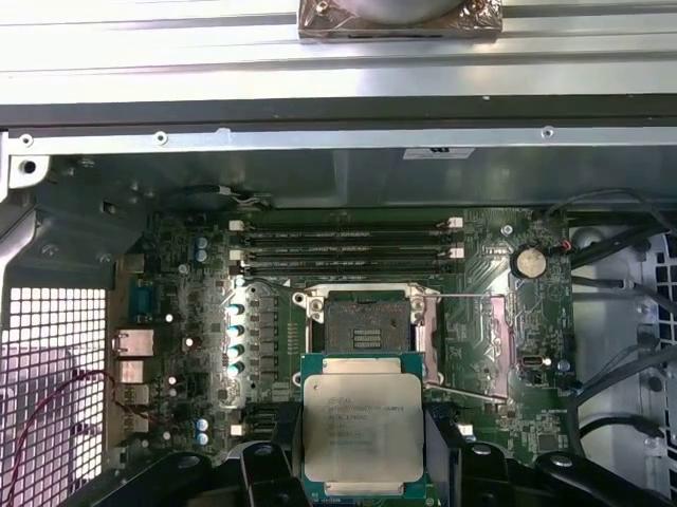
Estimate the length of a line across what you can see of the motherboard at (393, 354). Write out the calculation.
Physical span ≈ 30.1 cm
Edge pixels: (119, 354), (573, 354)
Apparent span = 573 − 119 = 454 px
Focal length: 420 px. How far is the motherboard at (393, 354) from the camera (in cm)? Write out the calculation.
Distance = focal length × physical span ÷ apparent span = 420 × 30.1 ÷ 454 = 27.8 cm
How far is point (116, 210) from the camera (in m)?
0.22
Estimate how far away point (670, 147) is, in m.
0.15
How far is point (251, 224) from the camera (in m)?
0.29
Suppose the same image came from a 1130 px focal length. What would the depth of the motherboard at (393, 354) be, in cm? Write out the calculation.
Distance = focal length × physical span ÷ apparent span = 1130 × 30.1 ÷ 454 = 74.9 cm
